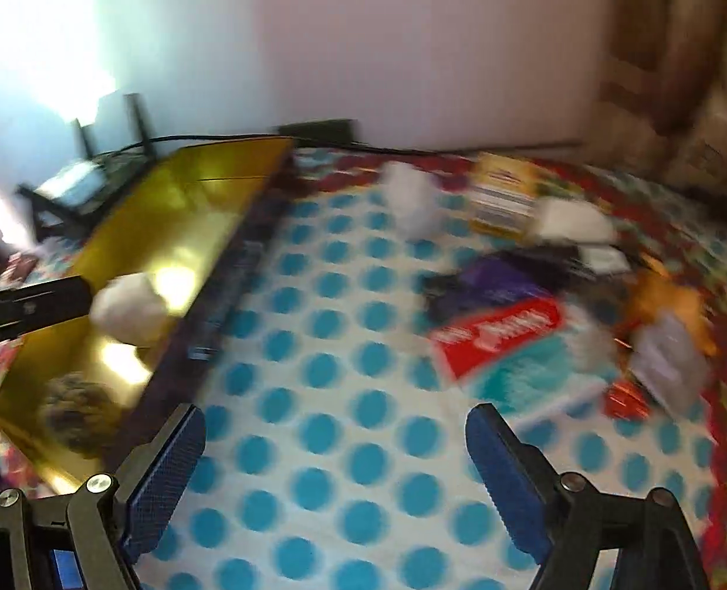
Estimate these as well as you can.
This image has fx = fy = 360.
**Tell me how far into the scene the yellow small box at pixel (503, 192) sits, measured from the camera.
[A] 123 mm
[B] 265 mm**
[B]

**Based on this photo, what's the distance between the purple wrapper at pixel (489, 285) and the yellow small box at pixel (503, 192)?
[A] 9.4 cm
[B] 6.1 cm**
[A]

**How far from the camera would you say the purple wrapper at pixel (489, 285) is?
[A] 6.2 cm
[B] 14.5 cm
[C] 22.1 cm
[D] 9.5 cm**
[C]

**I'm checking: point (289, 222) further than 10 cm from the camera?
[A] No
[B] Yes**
[B]

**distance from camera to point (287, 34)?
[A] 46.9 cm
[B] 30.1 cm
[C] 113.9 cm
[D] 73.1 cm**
[B]

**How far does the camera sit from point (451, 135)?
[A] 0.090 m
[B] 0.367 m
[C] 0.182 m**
[B]

